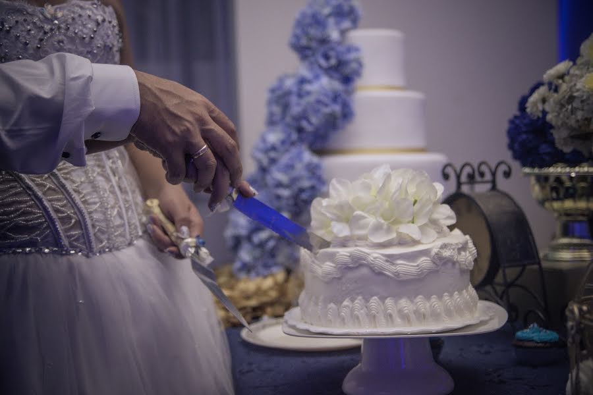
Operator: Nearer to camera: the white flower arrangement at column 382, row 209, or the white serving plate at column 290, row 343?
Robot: white flower arrangement
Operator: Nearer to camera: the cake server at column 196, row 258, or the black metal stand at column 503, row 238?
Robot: cake server
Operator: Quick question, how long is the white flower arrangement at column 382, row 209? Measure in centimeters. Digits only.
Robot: 16.3
